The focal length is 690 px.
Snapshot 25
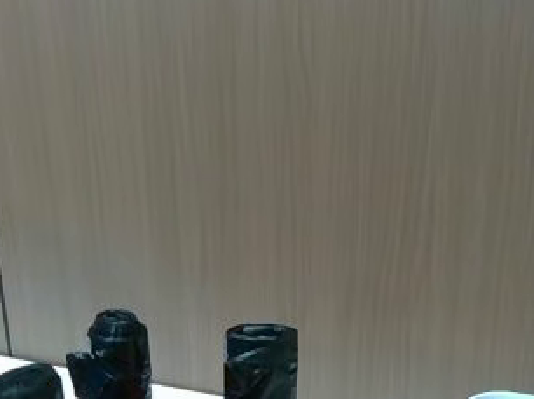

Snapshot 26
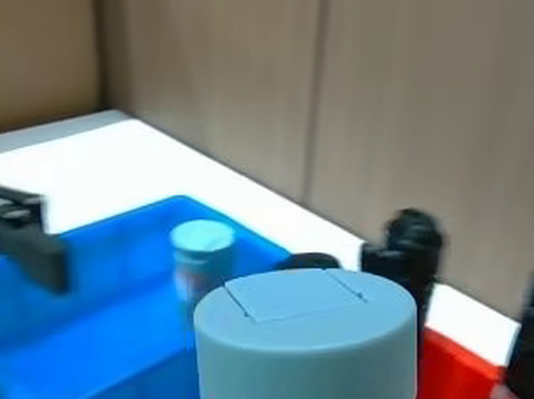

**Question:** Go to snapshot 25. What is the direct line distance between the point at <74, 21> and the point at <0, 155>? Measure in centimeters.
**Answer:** 15.8

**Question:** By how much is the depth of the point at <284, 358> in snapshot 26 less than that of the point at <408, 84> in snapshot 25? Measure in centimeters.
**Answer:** 42.2

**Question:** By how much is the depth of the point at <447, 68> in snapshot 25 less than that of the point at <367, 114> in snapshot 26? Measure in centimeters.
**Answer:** 13.8

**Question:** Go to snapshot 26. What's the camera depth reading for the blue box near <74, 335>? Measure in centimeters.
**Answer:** 54.7

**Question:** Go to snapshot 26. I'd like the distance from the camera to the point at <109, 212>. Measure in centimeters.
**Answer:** 73.3

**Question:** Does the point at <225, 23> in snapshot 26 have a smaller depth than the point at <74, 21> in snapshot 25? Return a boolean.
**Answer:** false

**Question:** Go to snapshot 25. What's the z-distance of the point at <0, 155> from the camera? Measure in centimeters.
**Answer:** 68.7

